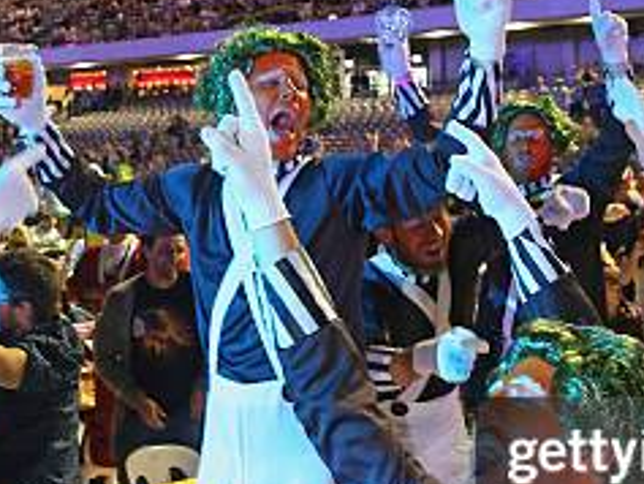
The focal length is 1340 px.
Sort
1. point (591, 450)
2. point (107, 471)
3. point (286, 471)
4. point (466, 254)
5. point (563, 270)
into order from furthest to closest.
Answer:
1. point (107, 471)
2. point (466, 254)
3. point (286, 471)
4. point (563, 270)
5. point (591, 450)

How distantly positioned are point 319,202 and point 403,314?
1.35 metres

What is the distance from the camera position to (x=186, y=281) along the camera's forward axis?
597 centimetres

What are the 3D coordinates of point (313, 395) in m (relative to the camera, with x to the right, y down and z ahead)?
(-0.01, 0.23, 1.99)

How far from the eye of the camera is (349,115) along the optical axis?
2649cm

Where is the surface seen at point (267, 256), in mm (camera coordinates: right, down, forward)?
(-81, 23, 2013)

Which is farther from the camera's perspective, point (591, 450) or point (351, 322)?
point (351, 322)

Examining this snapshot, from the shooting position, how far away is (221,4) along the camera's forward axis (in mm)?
32974

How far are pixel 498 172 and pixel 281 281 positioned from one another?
100 cm

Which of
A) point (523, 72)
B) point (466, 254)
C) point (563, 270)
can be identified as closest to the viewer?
point (563, 270)

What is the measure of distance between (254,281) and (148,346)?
13.2 feet

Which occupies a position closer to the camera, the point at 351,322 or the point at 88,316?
the point at 351,322

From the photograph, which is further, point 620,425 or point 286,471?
point 286,471

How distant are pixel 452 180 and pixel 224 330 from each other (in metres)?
0.75

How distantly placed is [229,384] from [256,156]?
138 cm

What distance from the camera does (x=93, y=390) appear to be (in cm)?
753

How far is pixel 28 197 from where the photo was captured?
2769mm

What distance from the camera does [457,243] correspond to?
5.06 meters

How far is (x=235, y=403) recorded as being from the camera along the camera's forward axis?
3.35 meters

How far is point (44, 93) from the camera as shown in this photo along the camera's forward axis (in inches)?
148

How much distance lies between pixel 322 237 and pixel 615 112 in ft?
2.65

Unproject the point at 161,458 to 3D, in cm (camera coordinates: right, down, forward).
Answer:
(-69, 93, 572)

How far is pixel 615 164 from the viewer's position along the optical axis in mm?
4459
